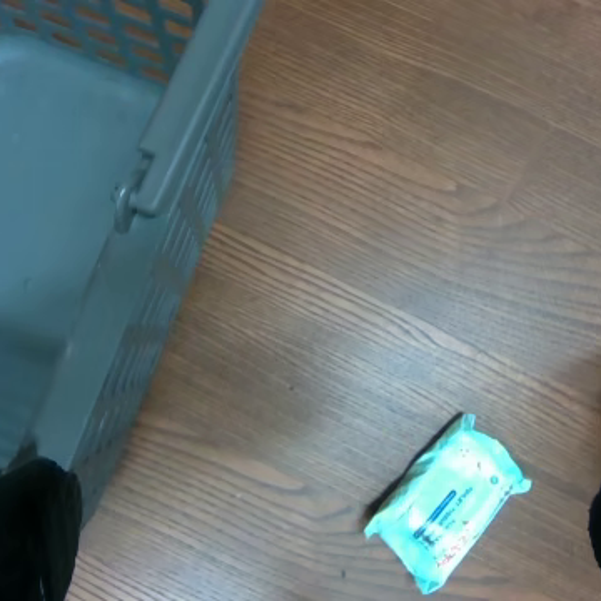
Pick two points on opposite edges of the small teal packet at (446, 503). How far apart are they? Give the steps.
True size ≈ 11.7 cm
Edge pixels: (399, 556), (500, 444)
Size in pixels = √((500 - 399)² + (556 - 444)²) = 151 px
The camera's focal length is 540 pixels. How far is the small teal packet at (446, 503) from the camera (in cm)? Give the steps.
Distance from the camera = focal length · true size / size in pixels = 540 · 11.7 / 151 = 41.8 cm
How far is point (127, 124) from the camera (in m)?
0.45
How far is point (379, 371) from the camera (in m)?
0.45
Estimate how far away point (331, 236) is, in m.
0.46
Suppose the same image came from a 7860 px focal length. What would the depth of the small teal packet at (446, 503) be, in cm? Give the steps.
Distance from the camera = focal length · true size / size in pixels = 7860 · 11.7 / 151 = 609.0 cm
